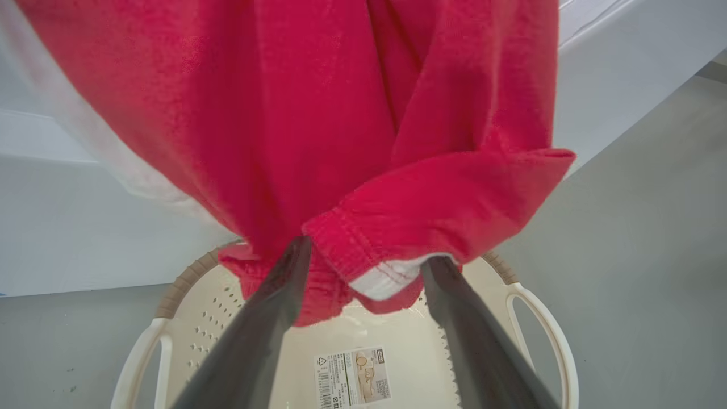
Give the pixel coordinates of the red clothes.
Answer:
[318, 114]

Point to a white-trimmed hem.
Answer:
(392, 278)

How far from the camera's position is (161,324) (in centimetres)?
17.5

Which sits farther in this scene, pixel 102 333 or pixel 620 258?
pixel 620 258

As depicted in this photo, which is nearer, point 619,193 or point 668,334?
point 668,334

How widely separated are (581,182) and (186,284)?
2.571 feet

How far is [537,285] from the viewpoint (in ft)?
1.478

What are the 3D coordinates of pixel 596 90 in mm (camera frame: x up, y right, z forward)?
(80, 143, 165)

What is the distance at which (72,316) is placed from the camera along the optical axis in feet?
0.938

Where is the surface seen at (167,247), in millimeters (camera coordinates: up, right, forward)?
(-23, -162, 223)

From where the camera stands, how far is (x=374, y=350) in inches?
13.35

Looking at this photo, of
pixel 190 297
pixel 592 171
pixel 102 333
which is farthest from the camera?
pixel 592 171

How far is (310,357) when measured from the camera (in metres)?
0.319

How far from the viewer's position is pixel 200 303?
0.689ft

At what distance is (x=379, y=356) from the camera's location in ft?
1.106

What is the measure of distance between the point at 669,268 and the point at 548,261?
327mm

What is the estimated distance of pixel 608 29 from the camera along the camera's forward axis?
0.129 m

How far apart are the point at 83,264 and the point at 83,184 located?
11.9 centimetres

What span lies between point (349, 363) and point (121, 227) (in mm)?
264
